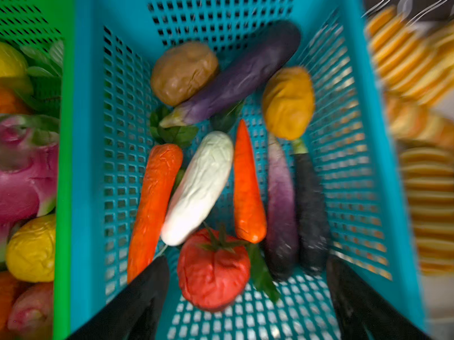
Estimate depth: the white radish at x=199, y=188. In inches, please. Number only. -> 8.1
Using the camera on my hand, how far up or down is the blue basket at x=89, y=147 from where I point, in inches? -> up: 1.0
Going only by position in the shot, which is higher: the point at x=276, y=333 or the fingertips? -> The fingertips
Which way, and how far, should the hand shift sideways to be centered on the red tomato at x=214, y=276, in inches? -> left: 1.2
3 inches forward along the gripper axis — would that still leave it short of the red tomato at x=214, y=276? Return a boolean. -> False
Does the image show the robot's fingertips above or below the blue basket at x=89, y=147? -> Below
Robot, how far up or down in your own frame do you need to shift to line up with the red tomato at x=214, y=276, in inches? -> down: 3.2
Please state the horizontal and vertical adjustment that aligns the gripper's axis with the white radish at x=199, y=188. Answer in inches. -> left: 2.0, then down: 1.2
